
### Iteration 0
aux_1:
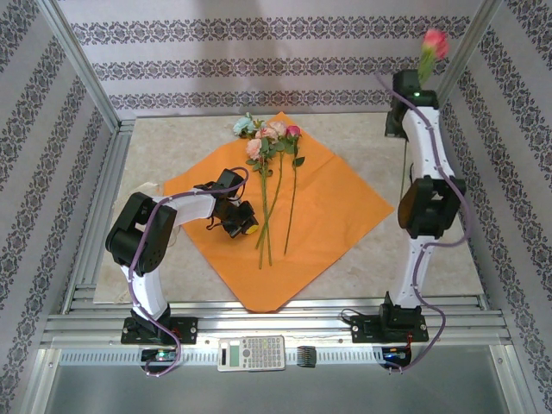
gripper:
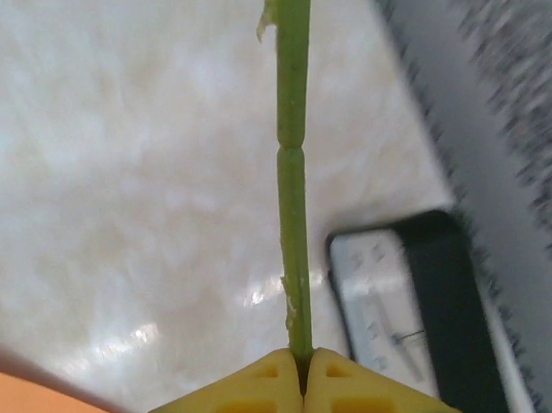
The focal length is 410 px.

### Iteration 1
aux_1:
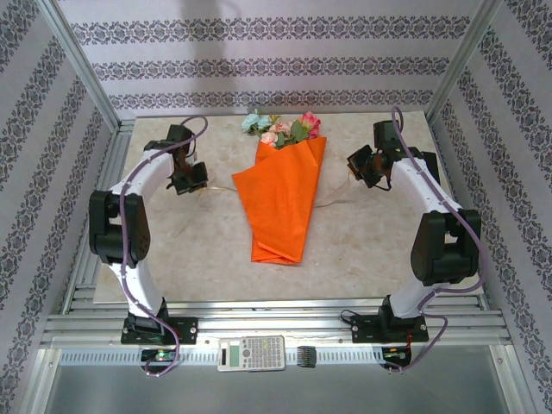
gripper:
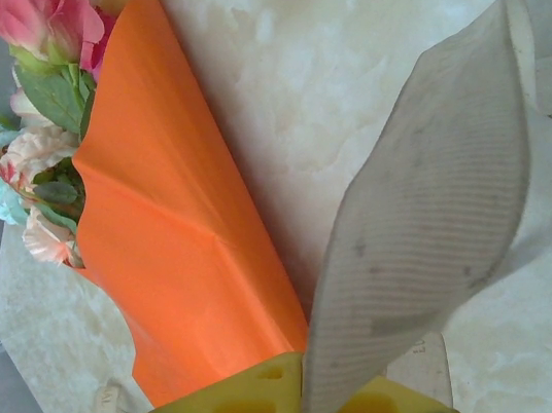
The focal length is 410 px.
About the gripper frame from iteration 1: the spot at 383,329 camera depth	6.0 cm

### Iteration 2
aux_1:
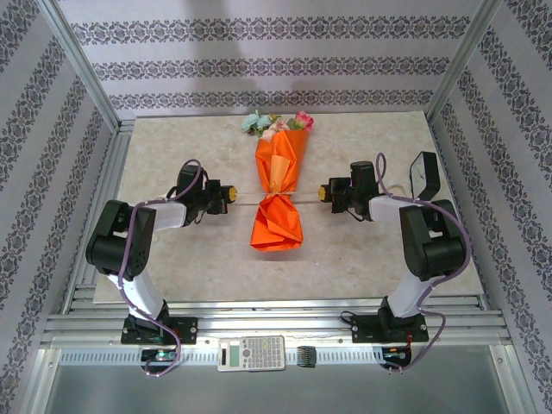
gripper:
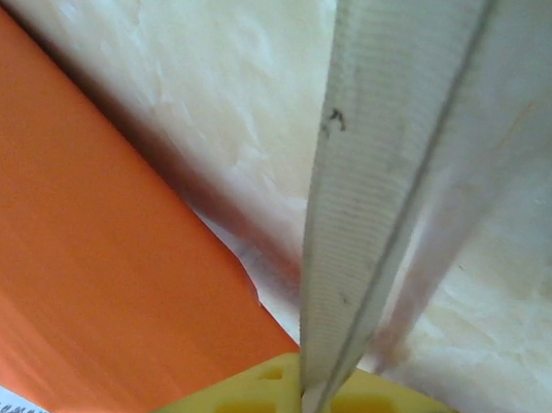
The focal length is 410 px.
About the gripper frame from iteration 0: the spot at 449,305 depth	20.7 cm
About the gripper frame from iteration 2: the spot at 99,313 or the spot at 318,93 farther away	The spot at 99,313
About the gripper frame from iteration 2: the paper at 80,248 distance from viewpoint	18.0 cm
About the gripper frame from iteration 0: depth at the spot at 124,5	28.8 cm
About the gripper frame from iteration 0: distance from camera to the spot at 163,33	29.2 cm
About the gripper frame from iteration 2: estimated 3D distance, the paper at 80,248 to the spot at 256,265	11.3 cm
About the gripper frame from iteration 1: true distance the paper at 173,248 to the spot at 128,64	10.9 cm
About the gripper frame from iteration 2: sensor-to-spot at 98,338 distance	16.8 cm
